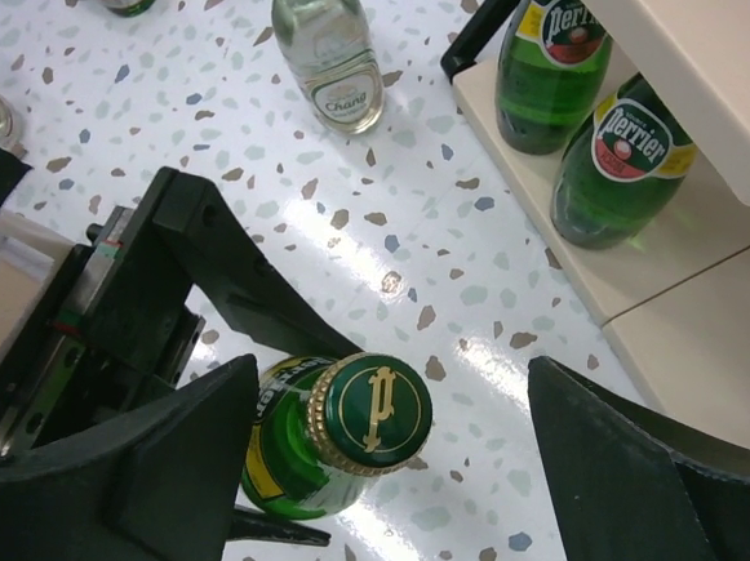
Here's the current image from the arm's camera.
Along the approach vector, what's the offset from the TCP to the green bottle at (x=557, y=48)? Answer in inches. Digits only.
8.2
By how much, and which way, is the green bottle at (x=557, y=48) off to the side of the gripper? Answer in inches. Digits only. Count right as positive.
3.6
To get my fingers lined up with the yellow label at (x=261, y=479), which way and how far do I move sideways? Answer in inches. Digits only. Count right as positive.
-1.7
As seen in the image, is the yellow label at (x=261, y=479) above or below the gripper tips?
below
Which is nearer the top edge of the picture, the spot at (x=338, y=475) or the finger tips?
the finger tips
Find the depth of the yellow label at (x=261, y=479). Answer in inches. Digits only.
6.7
